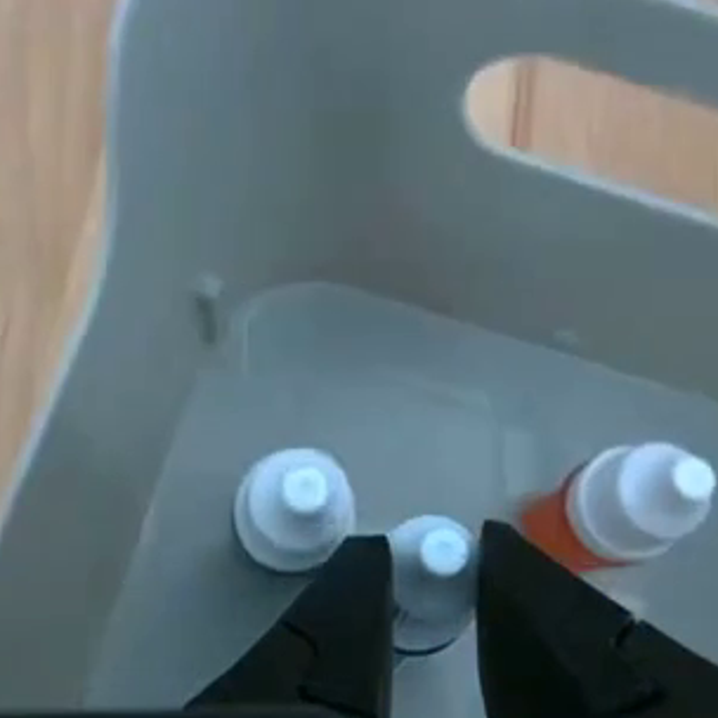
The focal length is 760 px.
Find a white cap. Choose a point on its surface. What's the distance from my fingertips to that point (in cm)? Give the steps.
Where the fingertips would meet: pixel (429, 558), depth ≈ 10.9 cm
White cap: pixel (296, 511), depth ≈ 10.5 cm
Forward = object depth − fingertip depth = 10.5 − 10.9 = -0.4 cm
Right of the fingertips ≈ -1.9 cm
Down from the fingertips ≈ -0.7 cm
Total distance = √(forward² + right² + down²) = √((-0.4)² + (-1.9)² + (-0.7)²) = 2.1 cm
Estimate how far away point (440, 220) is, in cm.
12.6
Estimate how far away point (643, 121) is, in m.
0.173
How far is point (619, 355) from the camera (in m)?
0.148
